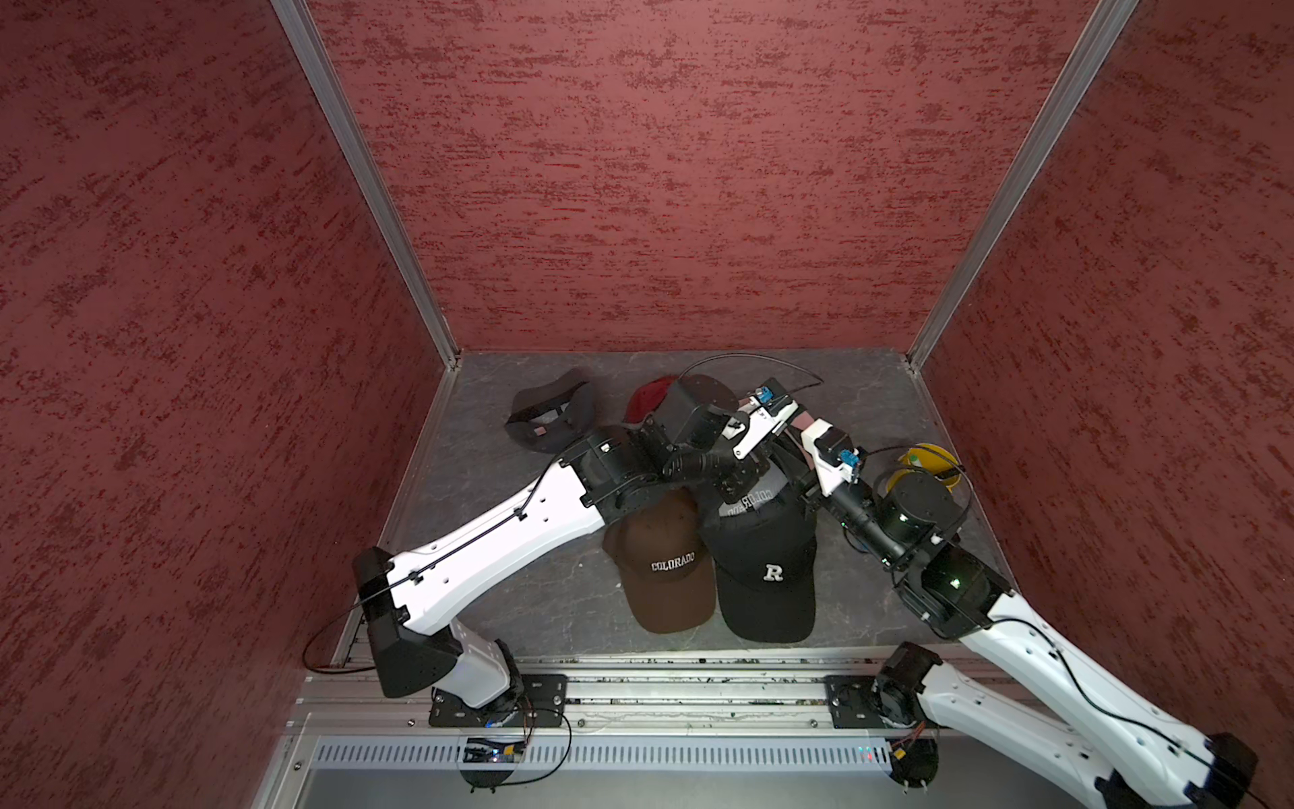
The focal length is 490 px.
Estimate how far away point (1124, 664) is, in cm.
71.3
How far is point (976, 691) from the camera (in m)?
0.601
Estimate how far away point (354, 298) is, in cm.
89.0
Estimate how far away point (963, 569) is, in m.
0.514
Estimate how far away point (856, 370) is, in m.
1.211
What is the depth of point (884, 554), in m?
0.545
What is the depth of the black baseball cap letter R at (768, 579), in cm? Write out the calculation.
Edges: (719, 579), (818, 579)
Actual span ≈ 18.1 cm
Span in pixels = 818 - 719 = 99 px
Depth = focal length * actual span / span in pixels = 490 * 18.1 / 99 = 89.6 cm
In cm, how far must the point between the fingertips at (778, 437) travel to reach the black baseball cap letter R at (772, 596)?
34.7
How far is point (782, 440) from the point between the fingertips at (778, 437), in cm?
2.5
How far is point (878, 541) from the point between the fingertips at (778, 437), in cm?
17.8
